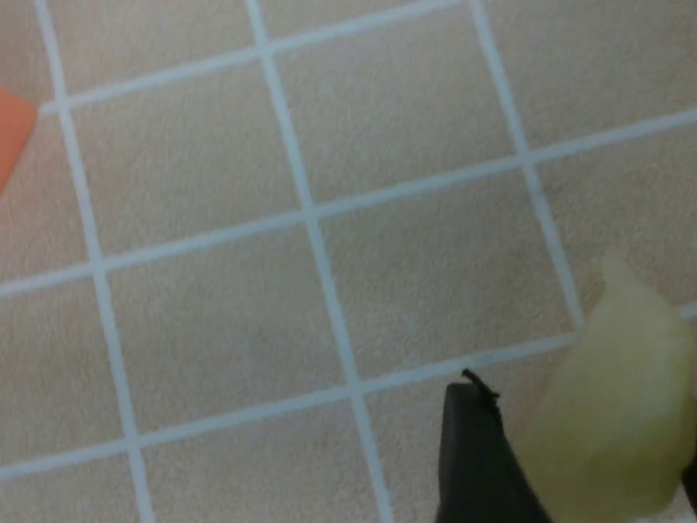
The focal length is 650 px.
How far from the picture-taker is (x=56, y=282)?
0.470ft

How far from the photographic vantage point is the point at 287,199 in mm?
143

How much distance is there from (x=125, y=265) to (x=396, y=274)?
0.06 meters

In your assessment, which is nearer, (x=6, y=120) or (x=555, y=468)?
(x=555, y=468)

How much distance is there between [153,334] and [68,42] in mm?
72

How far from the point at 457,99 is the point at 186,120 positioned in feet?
0.20

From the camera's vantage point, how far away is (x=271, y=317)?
139 mm

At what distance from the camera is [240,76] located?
14.9cm

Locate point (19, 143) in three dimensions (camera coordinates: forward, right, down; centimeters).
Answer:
(14.6, -7.3, -2.6)

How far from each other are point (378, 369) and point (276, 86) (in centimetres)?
6.7

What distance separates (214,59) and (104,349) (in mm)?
69

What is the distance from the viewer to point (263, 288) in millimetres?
140

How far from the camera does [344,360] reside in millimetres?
137

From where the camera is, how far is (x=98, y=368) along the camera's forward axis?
140mm

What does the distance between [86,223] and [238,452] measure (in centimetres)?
6.1

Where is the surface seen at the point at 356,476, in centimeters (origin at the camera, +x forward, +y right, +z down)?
(13.3, 0.2, 4.4)

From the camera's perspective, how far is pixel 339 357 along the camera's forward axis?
0.14 m

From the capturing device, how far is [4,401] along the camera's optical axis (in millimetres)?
140

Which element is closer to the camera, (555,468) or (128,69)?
(555,468)

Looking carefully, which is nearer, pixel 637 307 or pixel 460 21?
pixel 637 307

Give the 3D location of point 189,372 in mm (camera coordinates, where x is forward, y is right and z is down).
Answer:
(138, -34, 24)
